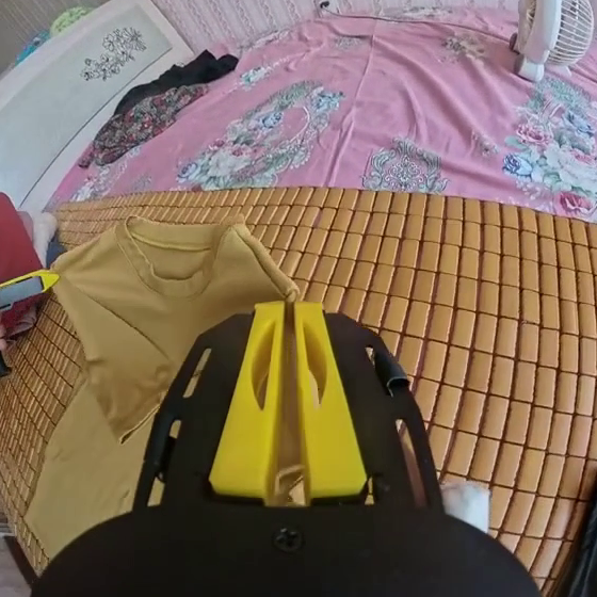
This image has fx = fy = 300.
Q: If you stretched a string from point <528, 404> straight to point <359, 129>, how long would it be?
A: 45.0 centimeters
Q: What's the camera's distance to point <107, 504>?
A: 28.0 centimeters
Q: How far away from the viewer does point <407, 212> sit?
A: 34.2 centimeters
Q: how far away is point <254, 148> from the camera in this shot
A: 52.0 centimeters
